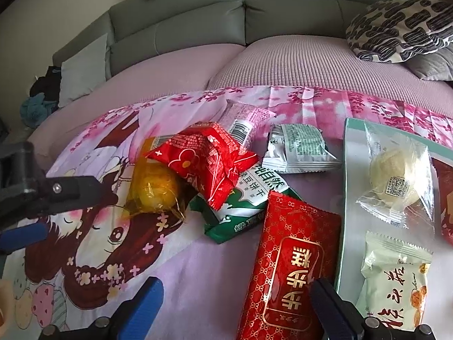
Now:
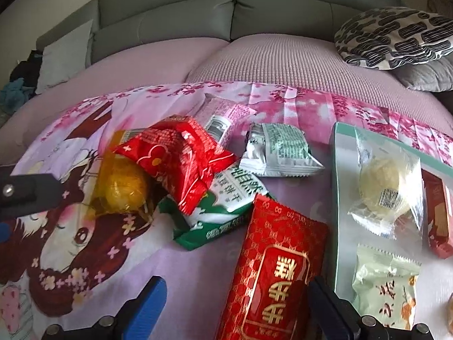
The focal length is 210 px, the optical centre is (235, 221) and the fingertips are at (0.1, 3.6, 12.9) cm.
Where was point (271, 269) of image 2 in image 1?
[288, 259]
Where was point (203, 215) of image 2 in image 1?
[230, 209]
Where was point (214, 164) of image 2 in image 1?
[239, 164]
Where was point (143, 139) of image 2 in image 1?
[173, 144]
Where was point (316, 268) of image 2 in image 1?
[331, 256]
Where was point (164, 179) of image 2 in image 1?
[194, 179]
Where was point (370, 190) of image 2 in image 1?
[379, 180]
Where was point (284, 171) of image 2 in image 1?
[304, 167]
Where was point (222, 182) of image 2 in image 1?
[247, 180]
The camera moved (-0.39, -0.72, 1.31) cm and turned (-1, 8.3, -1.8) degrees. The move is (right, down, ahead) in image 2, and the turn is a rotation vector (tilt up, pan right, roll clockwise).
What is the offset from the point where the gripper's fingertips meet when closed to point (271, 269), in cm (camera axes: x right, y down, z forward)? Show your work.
Match in image 1: (288, 259)
Lens distortion: too large to triangulate
Depth by eye ≈ 11.9 cm
Right of the camera = (x − centre x) × depth ÷ focal length = (271 − 235) × 11.9 ÷ 210 = 2.0 cm
Down from the camera = (y − centre y) × depth ÷ focal length = (269 − 221) × 11.9 ÷ 210 = 2.7 cm
Offset = (right, down, depth) − fingertips = (2.0, 2.7, 11.9) − (0.1, 3.6, 12.9) = (1.9, -0.9, -1.0) cm
Is that point where the fingertips would close? maybe
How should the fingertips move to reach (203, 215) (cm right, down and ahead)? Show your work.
Match in image 1: (230, 209)
Lens distortion: too large to triangulate
Depth by eye ≈ 13.5 cm
Right of the camera = (x − centre x) × depth ÷ focal length = (203 − 235) × 13.5 ÷ 210 = -2.1 cm
Down from the camera = (y − centre y) × depth ÷ focal length = (215 − 221) × 13.5 ÷ 210 = -0.4 cm
Offset = (right, down, depth) − fingertips = (-2.1, -0.4, 13.5) − (0.1, 3.6, 12.9) = (-2.2, -4.0, 0.6) cm
Is that point where the fingertips would close? no
